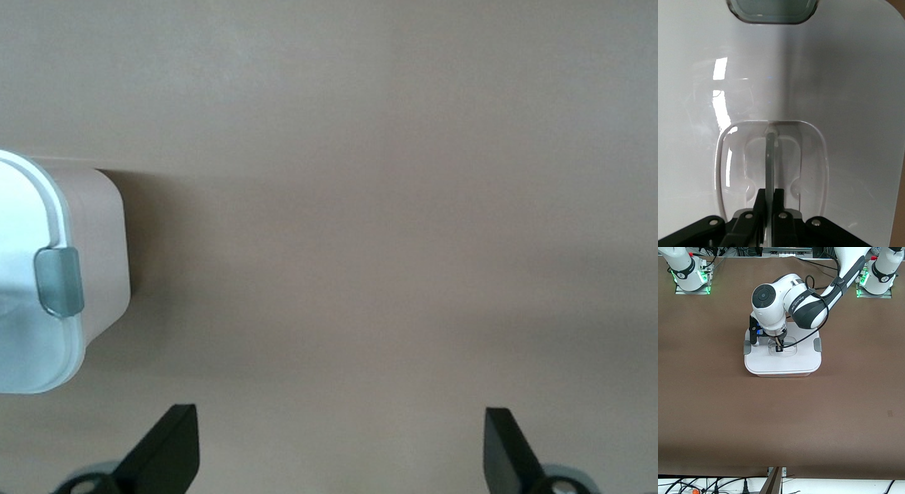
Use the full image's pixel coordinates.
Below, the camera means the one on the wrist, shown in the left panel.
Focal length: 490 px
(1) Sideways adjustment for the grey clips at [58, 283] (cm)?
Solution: Left: 28.2 cm.
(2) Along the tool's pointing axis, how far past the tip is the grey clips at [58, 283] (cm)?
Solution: 28.4 cm.
